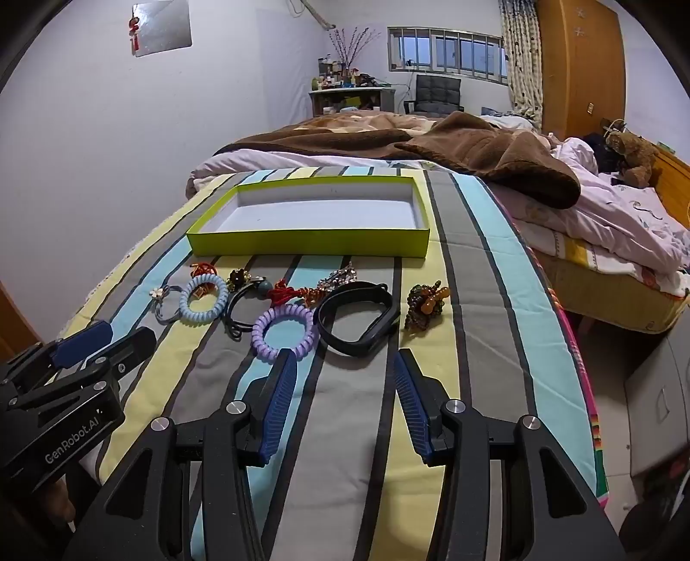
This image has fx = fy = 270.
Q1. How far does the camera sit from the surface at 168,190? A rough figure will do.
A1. ~46 in

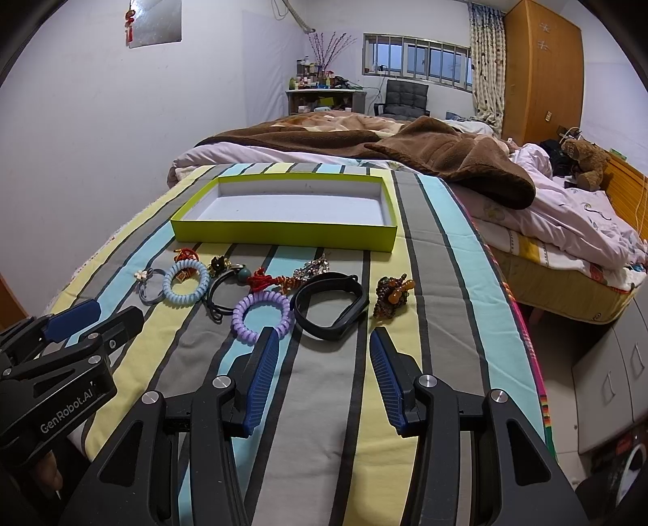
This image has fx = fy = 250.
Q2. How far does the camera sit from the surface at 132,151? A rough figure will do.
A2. ~37 in

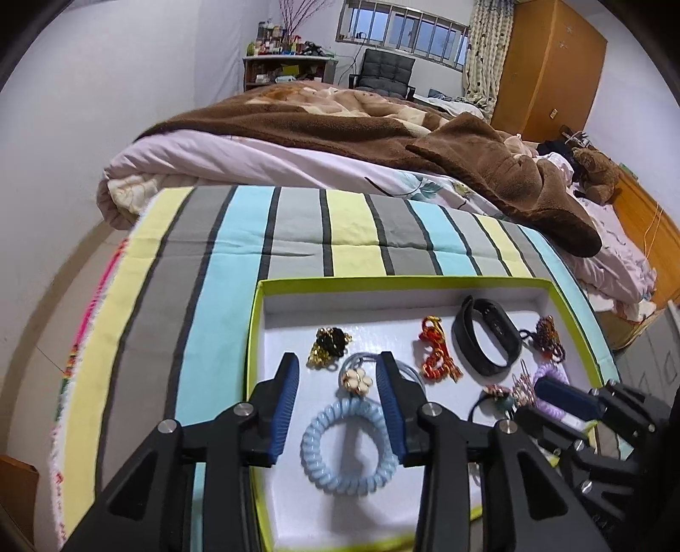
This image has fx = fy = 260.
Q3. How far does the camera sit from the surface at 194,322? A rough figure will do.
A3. ~6 in

